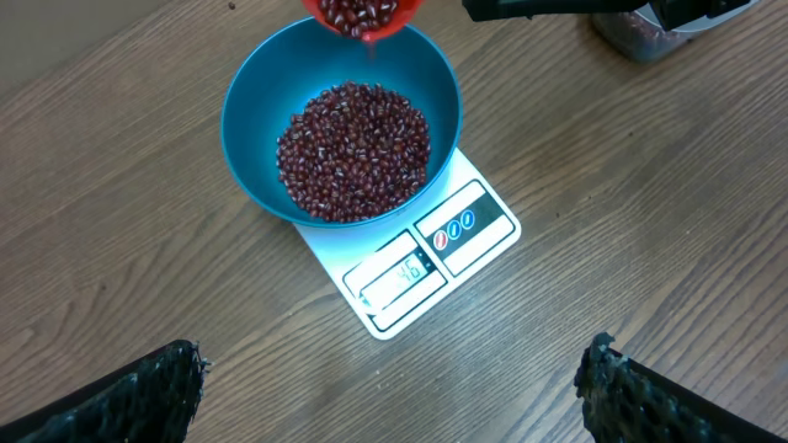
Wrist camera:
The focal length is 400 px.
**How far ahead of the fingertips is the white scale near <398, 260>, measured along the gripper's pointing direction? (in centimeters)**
21.1 cm

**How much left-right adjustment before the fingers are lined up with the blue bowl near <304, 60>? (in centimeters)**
left by 7.4 cm

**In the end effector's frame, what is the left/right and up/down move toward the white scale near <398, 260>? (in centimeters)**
right by 0.2 cm and down by 10.0 cm

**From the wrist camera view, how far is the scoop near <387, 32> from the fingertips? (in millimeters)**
186 mm

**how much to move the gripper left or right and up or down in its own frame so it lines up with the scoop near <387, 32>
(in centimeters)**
left by 0.4 cm and up by 7.0 cm

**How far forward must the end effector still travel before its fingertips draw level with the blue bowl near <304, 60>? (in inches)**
10.9 in

